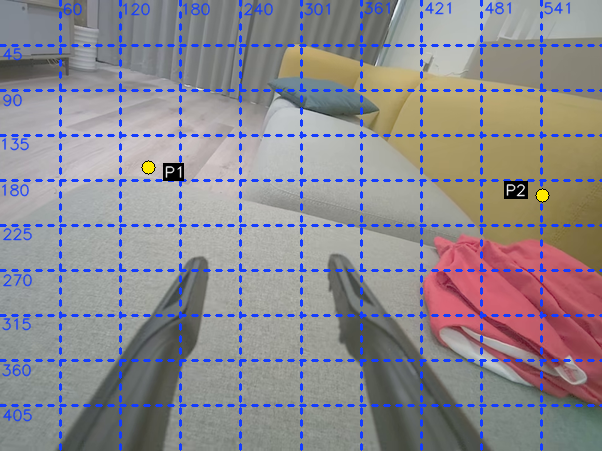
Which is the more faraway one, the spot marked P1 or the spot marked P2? The spot marked P1, I'd say.
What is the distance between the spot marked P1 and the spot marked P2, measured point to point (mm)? Approximately 1333 millimetres.
